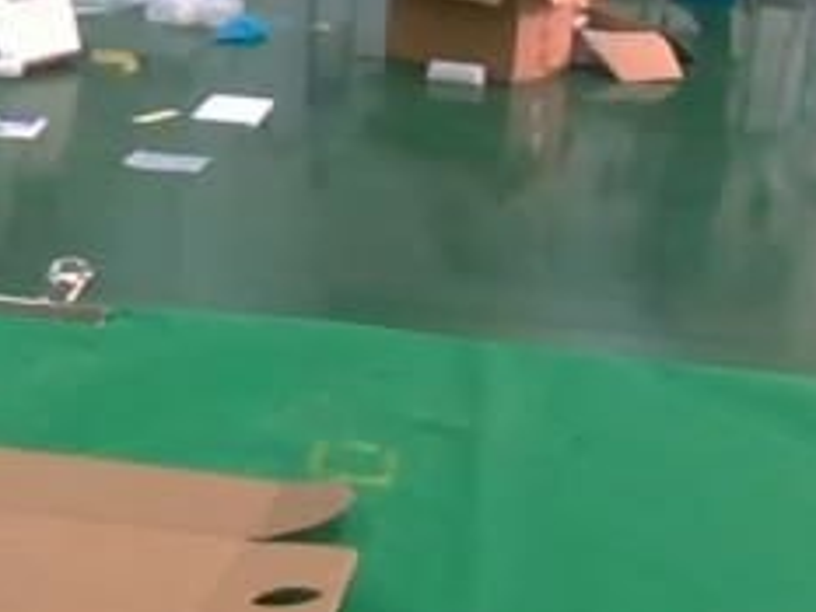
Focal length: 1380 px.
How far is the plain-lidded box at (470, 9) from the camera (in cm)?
435.9
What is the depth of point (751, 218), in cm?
334.4
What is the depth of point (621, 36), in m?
4.468
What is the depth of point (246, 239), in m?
3.113
